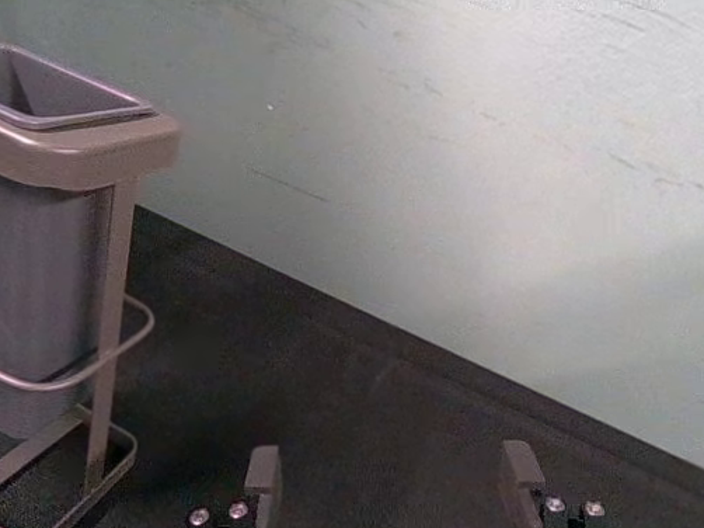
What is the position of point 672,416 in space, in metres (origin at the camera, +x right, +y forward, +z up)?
(0.406, 0.695, -0.193)

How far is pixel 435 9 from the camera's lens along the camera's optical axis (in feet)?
1.99

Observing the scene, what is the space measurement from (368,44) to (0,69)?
51.2cm

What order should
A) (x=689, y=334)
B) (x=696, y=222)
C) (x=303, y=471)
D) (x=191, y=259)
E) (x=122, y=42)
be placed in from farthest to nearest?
(x=122, y=42), (x=689, y=334), (x=696, y=222), (x=191, y=259), (x=303, y=471)

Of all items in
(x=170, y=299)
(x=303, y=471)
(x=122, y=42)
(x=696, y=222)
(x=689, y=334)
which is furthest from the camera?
(x=122, y=42)

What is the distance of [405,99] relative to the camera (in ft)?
2.13

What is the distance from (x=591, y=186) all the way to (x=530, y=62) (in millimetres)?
154

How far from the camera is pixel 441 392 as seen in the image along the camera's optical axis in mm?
372

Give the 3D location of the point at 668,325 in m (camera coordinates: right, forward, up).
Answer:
(0.376, 0.653, -0.073)

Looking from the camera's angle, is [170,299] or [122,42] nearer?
[170,299]

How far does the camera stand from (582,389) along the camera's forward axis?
2.361 ft

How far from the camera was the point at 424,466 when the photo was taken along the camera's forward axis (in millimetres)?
311

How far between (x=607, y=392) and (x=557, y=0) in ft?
1.56

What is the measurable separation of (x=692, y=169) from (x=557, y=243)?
15.9 cm

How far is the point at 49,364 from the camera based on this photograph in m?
0.19

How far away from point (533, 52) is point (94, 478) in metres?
0.57

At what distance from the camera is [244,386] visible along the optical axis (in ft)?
1.05

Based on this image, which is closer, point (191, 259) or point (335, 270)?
point (191, 259)

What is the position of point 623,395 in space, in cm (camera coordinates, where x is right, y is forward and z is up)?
(34.7, 70.5, -16.8)

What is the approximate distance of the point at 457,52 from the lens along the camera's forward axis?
61.4 centimetres

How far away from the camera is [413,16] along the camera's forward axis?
614 mm

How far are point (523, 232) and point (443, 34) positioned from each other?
0.813 feet

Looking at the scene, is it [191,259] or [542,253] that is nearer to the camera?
[191,259]
